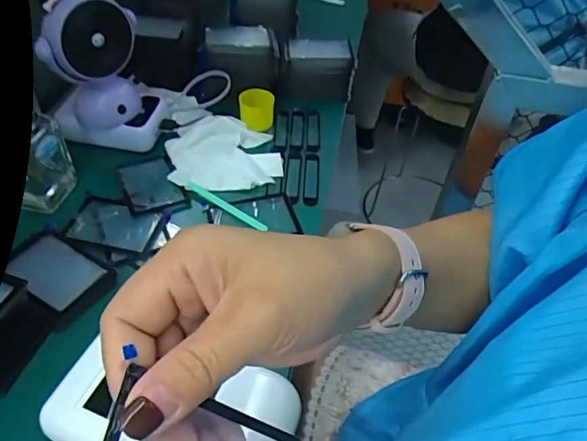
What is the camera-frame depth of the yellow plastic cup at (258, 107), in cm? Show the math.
Edge pixels: (256, 87), (256, 131)
True size across the view ≈ 5.0 cm
Apparent size = 131 - 87 = 44 px
Focal length ≈ 480 px
Depth = focal length * true size / apparent size = 480 * 5.0 / 44 = 54.5 cm
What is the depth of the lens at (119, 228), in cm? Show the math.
Edge pixels: (76, 216), (152, 234)
True size across the view ≈ 7.3 cm
Apparent size = sqrt((152 - 76)^2 + (234 - 216)^2) = 78 px
Depth = focal length * true size / apparent size = 480 * 7.3 / 78 = 44.9 cm
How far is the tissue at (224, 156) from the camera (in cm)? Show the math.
Edge pixels: (167, 154), (280, 155)
True size across the view ≈ 12.1 cm
Apparent size = sqrt((280 - 167)^2 + (155 - 154)^2) = 113 px
Depth = focal length * true size / apparent size = 480 * 12.1 / 113 = 51.4 cm
